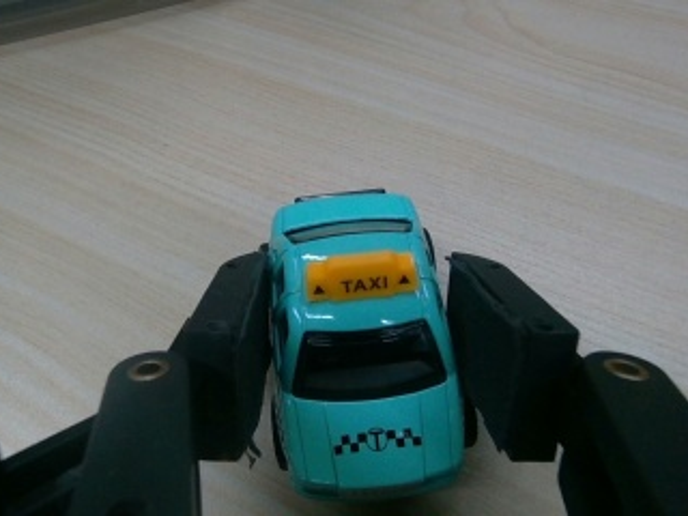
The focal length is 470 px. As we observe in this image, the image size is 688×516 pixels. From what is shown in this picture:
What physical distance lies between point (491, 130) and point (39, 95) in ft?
0.506

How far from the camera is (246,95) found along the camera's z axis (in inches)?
6.15

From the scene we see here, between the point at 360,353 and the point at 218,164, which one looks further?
the point at 218,164

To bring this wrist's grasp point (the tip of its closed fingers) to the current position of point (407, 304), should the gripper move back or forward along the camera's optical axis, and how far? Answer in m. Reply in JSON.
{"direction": "back", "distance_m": 0.033}

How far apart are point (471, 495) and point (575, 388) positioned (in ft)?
0.144

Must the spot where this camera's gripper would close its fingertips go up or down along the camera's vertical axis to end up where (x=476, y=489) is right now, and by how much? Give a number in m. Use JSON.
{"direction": "down", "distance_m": 0.042}

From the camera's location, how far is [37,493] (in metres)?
0.058

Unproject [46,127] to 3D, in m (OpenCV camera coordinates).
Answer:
(-0.100, -0.044, 0.151)

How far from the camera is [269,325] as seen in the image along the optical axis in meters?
0.088

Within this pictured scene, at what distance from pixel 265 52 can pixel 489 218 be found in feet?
0.324

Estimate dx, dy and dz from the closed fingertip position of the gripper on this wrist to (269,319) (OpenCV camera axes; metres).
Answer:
(-0.017, 0.005, -0.024)

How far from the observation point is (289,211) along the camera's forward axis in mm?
92

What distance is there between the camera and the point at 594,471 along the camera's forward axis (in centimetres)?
6.5

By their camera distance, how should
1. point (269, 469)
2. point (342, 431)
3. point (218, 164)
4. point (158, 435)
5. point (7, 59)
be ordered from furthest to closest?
point (7, 59), point (218, 164), point (269, 469), point (342, 431), point (158, 435)

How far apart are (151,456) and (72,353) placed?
0.263 ft

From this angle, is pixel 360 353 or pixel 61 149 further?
pixel 61 149

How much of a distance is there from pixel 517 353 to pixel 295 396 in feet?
0.115

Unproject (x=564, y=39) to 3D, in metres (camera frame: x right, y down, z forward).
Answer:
(0.077, -0.077, 0.167)

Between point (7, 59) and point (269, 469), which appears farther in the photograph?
point (7, 59)

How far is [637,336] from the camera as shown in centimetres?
11.7

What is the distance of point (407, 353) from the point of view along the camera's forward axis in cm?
7.8

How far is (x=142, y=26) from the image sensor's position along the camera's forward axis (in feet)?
0.572

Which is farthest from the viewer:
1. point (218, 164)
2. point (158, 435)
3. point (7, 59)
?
point (7, 59)

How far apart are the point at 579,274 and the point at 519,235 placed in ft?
0.059

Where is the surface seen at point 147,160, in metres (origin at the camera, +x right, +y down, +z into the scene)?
(-0.062, -0.031, 0.144)

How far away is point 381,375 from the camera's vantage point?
0.077m

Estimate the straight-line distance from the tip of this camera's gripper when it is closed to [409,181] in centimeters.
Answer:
4.2
